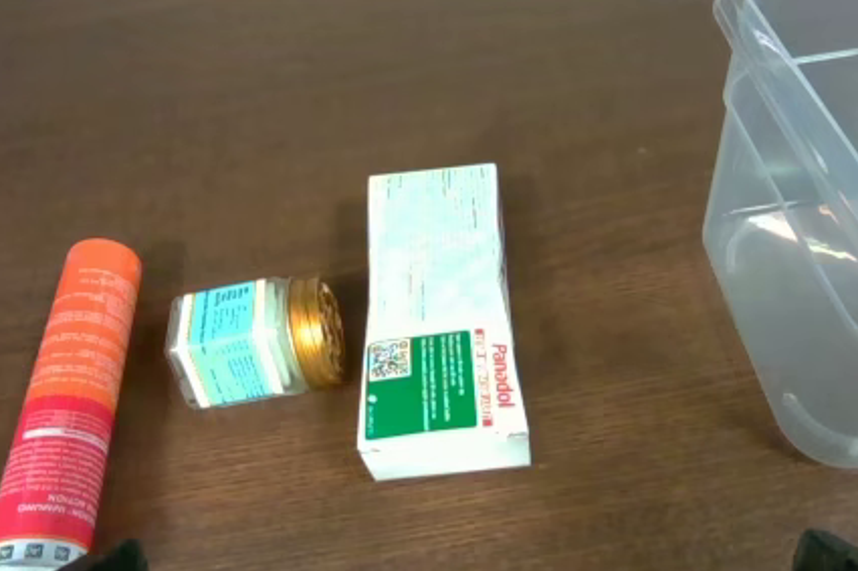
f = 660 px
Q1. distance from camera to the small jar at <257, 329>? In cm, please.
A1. 21.2 cm or so.

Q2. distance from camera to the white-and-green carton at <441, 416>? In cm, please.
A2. 19.8 cm or so.

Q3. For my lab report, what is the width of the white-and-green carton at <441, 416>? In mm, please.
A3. Just about 47 mm.

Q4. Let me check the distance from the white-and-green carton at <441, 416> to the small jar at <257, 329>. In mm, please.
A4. Straight line: 67 mm.

